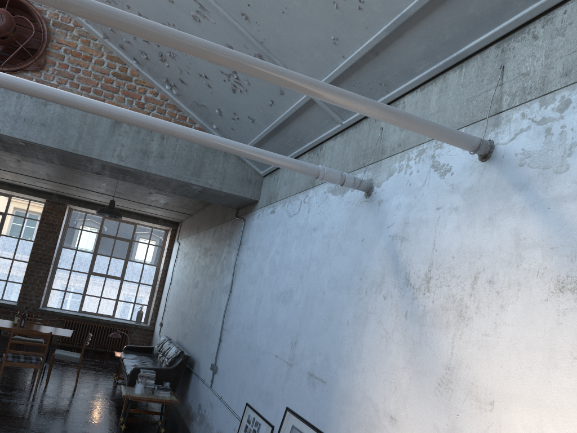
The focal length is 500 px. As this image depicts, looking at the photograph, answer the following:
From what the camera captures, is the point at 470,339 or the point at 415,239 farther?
the point at 415,239

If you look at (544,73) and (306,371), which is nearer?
(544,73)

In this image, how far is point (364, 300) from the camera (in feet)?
11.8

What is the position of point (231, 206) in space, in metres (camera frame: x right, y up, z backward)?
(-0.88, 0.16, -7.73)

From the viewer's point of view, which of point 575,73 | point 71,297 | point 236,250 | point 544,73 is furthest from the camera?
point 71,297

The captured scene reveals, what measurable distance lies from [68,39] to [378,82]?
448 cm

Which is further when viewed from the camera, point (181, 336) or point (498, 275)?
point (181, 336)

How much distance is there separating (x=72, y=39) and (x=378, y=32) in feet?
15.2

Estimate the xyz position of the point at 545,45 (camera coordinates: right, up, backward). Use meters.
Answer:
(1.30, 0.87, -2.53)

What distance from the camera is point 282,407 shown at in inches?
178

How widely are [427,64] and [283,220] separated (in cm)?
278

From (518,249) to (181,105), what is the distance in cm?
521

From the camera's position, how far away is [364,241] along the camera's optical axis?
382 centimetres

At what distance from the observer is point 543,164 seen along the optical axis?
7.74 feet

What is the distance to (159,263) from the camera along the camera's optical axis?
15.2 meters

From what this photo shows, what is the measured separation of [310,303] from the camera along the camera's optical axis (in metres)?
4.49

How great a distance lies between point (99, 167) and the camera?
6753 mm

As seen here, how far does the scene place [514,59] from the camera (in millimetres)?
2721

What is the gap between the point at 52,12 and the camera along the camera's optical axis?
250 inches

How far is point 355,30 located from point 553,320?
2357 millimetres

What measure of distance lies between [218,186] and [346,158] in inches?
106

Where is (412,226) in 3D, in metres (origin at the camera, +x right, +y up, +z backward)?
(0.81, -0.06, -3.27)

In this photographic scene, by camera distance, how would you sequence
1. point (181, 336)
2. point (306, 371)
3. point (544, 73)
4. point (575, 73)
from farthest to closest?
point (181, 336) → point (306, 371) → point (544, 73) → point (575, 73)
